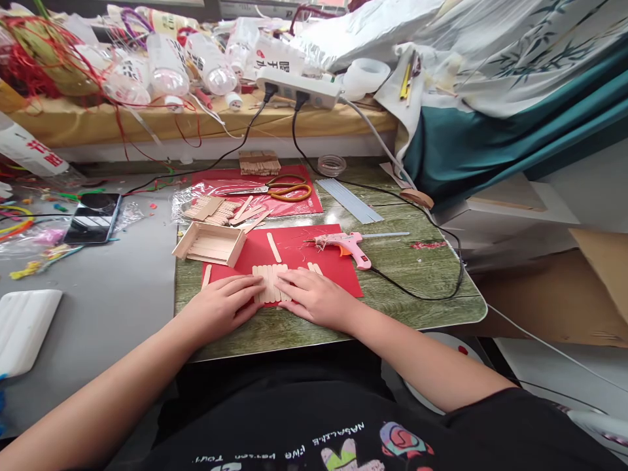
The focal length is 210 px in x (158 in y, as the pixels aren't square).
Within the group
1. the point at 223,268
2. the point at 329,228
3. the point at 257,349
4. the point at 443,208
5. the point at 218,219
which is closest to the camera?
the point at 257,349

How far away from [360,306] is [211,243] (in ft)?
1.01

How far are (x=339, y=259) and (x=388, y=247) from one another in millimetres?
122

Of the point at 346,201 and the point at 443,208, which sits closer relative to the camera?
the point at 346,201

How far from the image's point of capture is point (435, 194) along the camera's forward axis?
2.406 ft

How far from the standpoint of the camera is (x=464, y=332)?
43.22 inches

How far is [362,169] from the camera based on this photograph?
619mm

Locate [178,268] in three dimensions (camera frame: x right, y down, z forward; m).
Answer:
(-0.261, 0.084, 0.371)

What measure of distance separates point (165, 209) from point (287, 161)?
14.50 inches

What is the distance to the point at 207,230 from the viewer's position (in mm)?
398

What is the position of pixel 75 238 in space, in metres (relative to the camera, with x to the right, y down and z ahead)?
(-0.461, 0.008, 0.352)

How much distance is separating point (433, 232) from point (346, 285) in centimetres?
28.6

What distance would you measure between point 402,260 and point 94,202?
80.9 centimetres

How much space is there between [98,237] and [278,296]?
0.39 m

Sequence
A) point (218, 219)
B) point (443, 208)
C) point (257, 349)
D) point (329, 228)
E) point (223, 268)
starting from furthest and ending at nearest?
point (443, 208) > point (329, 228) > point (218, 219) > point (223, 268) > point (257, 349)

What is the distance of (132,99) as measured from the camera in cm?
36.4

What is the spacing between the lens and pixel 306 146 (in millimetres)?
571

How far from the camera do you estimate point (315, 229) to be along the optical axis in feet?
1.53

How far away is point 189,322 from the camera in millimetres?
266

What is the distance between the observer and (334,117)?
455 mm

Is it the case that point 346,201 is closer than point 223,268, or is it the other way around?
point 223,268

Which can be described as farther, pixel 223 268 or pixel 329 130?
pixel 329 130

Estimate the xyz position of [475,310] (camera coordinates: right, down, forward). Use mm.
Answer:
(311, 194, 433)
